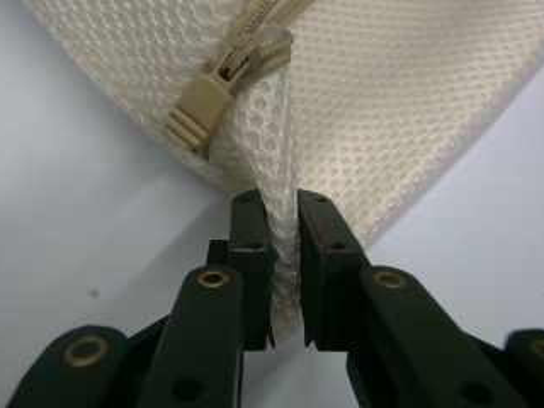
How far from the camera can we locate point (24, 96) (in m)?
0.111

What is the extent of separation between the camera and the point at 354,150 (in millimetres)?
113

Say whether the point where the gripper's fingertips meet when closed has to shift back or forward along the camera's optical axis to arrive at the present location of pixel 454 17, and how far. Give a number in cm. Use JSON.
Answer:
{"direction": "forward", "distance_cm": 3.2}

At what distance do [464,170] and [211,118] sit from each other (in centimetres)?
9.7

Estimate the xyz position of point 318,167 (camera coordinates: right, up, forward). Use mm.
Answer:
(13, 11, 109)

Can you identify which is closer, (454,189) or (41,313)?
(41,313)

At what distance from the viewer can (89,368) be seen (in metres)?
0.050

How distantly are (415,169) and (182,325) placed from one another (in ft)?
0.289

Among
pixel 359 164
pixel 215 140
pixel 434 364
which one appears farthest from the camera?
pixel 359 164

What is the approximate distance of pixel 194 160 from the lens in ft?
0.311

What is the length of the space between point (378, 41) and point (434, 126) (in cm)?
3.6

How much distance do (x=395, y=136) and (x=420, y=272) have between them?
0.145 feet

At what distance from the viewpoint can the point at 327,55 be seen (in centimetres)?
12.4

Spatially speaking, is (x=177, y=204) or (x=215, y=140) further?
(x=177, y=204)

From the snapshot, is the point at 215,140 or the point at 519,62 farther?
the point at 519,62

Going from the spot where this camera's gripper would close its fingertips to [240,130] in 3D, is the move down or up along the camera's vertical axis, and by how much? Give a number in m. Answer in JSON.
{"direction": "up", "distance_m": 0.023}

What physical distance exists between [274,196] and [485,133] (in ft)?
0.317

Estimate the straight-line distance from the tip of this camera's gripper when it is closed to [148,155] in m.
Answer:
0.046

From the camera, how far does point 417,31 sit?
13.5 cm

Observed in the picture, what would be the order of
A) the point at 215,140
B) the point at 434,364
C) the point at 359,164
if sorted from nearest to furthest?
the point at 434,364
the point at 215,140
the point at 359,164

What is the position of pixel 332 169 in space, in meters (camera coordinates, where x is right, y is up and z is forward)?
(0.017, 0.010, 0.109)

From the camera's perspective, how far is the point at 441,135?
0.121m

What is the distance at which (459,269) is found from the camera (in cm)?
12.5

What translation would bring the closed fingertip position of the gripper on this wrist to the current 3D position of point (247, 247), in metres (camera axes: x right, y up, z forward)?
(-0.006, -0.002, -0.040)

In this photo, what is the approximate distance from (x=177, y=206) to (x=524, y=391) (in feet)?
0.298

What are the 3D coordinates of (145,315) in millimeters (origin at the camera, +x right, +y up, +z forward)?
(-36, -32, 102)

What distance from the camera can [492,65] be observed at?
0.134m
